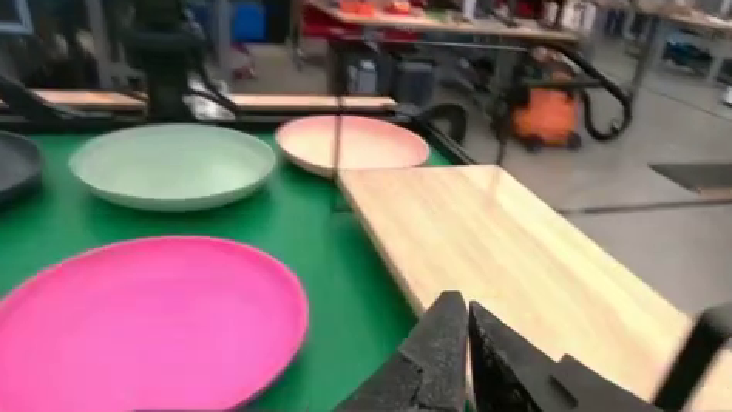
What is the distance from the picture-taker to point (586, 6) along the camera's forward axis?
3358 millimetres

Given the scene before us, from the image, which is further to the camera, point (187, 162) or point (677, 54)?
point (677, 54)

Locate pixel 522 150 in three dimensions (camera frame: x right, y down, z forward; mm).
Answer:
(999, -352, 3110)

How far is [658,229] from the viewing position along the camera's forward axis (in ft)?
7.686

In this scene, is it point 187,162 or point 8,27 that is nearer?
point 187,162

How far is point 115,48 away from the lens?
2.607 metres

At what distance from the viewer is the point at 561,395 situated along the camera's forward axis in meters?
0.059

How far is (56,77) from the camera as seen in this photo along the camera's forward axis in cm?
264.8

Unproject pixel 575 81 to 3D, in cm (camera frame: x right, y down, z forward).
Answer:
(127.9, -76.3, 296.4)

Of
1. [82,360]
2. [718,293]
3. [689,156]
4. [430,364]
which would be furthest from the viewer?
[689,156]

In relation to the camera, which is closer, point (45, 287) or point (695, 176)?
point (45, 287)

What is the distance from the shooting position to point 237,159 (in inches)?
23.46

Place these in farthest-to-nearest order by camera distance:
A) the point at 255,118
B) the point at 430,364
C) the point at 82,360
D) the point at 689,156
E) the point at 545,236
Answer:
the point at 689,156, the point at 255,118, the point at 545,236, the point at 82,360, the point at 430,364

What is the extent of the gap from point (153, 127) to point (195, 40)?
122 mm

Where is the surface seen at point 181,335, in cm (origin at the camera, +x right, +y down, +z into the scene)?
(-12.3, 8.7, 34.2)

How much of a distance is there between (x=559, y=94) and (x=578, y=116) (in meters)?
0.557

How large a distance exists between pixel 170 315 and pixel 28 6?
2.393m

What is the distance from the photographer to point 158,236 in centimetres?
45.2

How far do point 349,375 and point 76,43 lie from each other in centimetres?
280.1

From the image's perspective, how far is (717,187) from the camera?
2.879 metres

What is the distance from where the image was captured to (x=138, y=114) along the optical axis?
26.83 inches

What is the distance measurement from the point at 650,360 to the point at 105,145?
21.36 inches

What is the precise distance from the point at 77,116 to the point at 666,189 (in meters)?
3.023
